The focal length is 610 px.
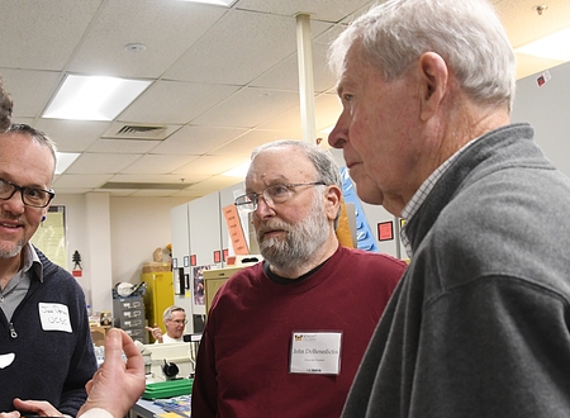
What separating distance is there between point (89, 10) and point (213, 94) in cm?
171

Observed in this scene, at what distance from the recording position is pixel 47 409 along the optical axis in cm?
142

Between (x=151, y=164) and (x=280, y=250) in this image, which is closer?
(x=280, y=250)

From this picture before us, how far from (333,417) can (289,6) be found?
273 cm

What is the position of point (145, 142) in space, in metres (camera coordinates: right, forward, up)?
(-1.50, 6.47, 0.71)

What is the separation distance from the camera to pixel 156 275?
364 inches

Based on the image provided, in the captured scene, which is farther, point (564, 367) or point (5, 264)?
point (5, 264)

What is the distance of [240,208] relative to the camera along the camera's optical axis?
2286 mm

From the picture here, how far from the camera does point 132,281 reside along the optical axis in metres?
10.1

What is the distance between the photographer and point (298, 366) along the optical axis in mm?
1452

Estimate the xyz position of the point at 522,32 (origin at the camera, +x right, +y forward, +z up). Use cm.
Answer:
(158, 423, 117)

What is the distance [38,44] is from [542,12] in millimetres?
3145

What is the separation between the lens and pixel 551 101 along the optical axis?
291 centimetres

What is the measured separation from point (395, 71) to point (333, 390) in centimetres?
82

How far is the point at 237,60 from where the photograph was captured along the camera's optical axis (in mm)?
4314

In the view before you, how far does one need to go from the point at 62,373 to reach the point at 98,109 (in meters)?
3.99

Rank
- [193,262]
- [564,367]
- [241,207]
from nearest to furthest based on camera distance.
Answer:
[564,367] → [241,207] → [193,262]

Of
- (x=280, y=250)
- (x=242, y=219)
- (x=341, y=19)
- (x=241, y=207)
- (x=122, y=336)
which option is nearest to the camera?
(x=122, y=336)

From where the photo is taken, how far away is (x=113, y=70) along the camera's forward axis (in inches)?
172

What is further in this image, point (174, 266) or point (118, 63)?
point (174, 266)

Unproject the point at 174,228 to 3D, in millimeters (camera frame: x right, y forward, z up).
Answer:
(-1375, 7444, -245)

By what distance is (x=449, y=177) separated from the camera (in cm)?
79

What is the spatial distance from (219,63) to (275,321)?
314cm
